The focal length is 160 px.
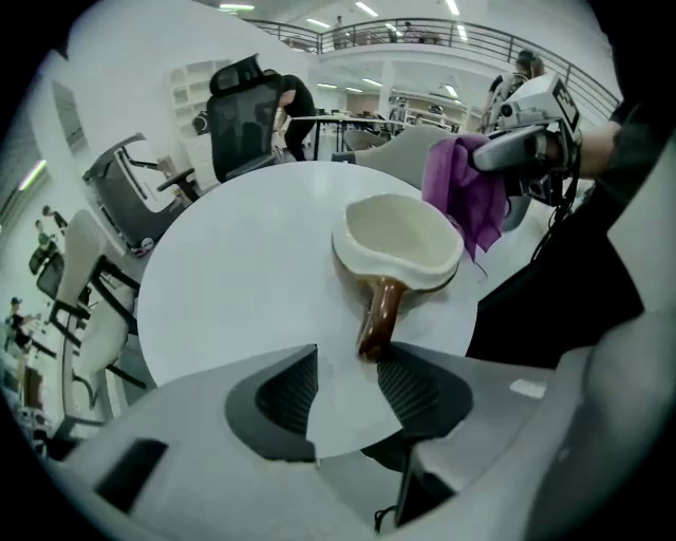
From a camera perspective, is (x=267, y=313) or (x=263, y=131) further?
(x=263, y=131)

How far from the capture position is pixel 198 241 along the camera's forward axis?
24.7cm

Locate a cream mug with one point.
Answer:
(398, 242)

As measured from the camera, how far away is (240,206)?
31.8cm

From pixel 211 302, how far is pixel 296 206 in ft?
0.798

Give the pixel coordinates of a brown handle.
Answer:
(379,316)

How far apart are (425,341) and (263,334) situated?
191mm

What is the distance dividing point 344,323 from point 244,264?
0.177 meters

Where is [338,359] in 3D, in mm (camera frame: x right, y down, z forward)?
(-7, 100, 157)

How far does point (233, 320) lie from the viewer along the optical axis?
0.173 meters

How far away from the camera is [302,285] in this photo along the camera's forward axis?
8.31 inches

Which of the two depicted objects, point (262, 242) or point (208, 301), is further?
point (262, 242)

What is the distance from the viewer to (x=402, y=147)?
0.561 metres

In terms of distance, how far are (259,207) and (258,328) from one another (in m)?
0.265

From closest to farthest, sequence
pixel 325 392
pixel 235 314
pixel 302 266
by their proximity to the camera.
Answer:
pixel 325 392
pixel 235 314
pixel 302 266

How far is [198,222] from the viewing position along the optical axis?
280mm

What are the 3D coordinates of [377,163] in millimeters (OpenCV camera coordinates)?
(148, -470, 641)

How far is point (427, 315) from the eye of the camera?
18.8 centimetres

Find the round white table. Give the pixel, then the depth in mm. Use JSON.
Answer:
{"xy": [244, 265], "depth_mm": 225}

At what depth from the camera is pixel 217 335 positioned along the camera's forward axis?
159 mm
